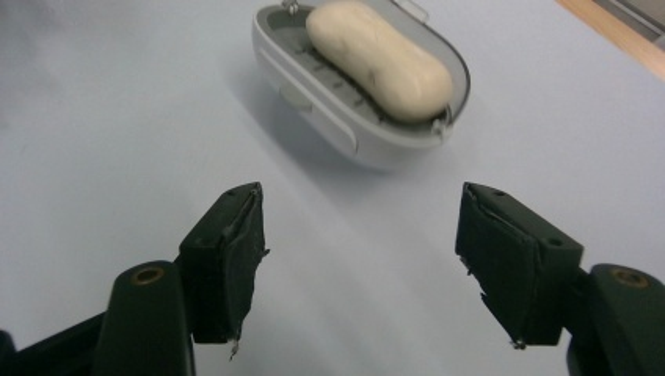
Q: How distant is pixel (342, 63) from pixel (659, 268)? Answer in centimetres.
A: Just about 22.6 centimetres.
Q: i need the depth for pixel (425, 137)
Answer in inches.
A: Roughly 6.6 inches.
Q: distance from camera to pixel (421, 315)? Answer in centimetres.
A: About 18.8 centimetres from the camera.
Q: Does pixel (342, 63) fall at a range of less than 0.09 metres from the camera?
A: no
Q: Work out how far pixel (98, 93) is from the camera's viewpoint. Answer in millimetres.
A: I'd estimate 234 millimetres.
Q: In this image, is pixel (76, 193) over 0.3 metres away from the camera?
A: no
